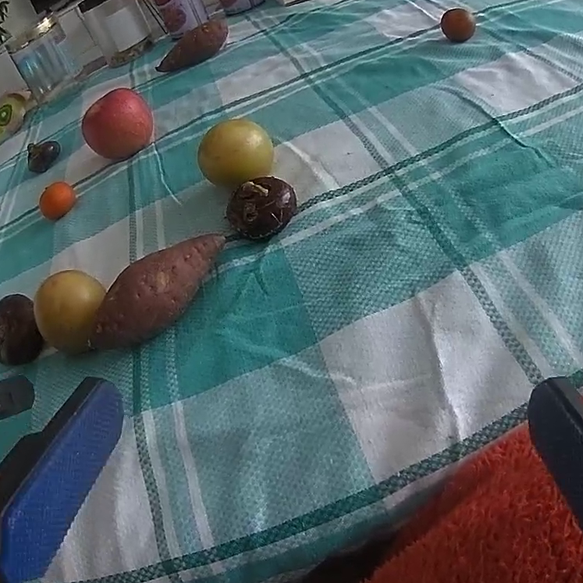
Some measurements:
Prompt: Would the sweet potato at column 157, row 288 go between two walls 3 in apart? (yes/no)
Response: Yes

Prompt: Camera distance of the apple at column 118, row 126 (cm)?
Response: ~38.3 cm

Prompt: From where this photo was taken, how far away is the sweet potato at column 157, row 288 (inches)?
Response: ~9.4 in

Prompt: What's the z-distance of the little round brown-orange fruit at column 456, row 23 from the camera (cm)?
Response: ~38.8 cm

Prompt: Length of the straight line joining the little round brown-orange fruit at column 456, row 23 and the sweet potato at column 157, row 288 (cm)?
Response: ~33.5 cm

